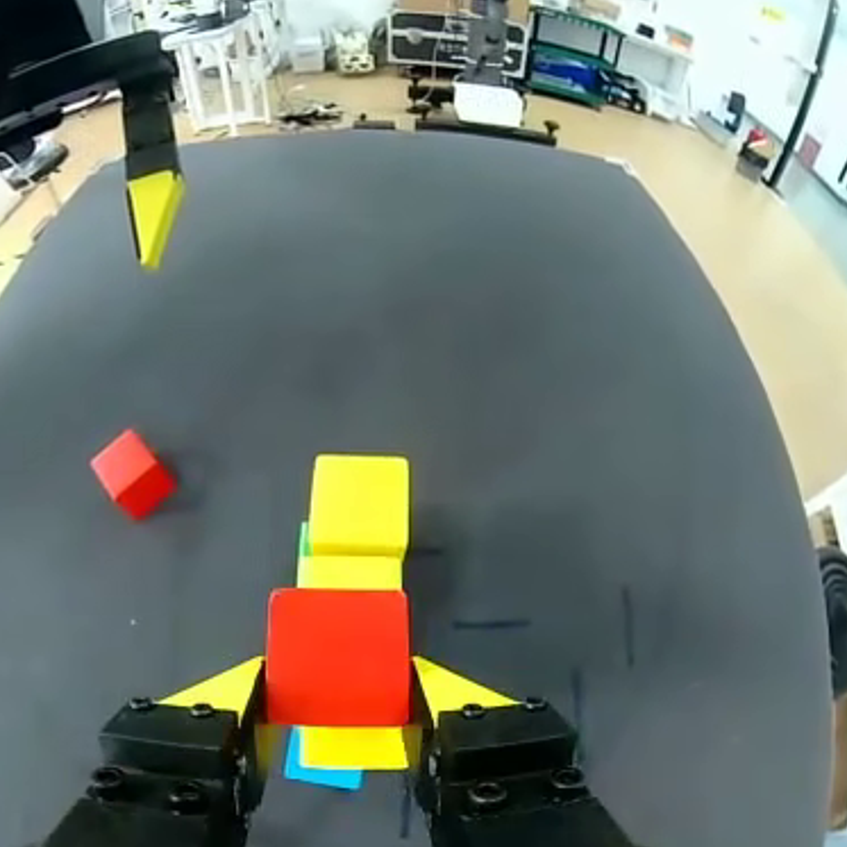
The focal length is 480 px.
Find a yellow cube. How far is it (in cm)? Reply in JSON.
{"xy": [357, 493], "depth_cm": 14.9}
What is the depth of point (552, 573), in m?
0.226
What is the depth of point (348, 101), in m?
2.077
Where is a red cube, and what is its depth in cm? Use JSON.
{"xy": [337, 643], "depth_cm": 10.1}
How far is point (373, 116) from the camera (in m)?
1.939
